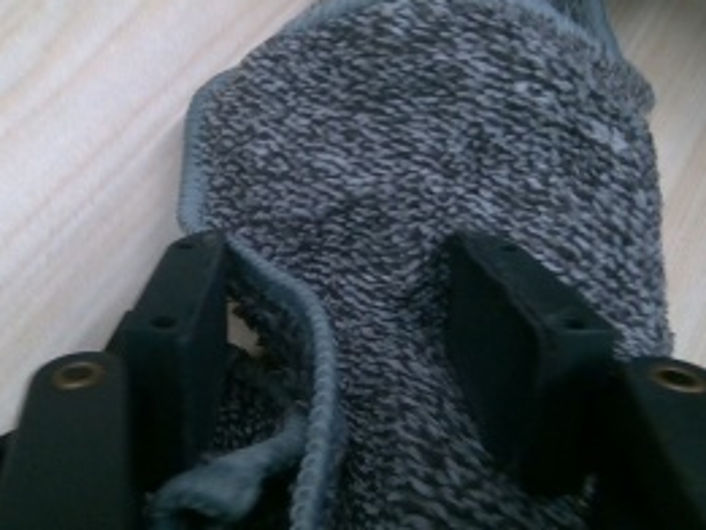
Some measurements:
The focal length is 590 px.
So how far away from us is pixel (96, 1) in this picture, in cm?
14.7cm
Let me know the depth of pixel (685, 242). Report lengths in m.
0.168m
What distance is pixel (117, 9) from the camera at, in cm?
14.8cm
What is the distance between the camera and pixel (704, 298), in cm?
16.3cm
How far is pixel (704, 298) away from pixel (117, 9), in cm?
17.2cm
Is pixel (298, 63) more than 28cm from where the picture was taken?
no
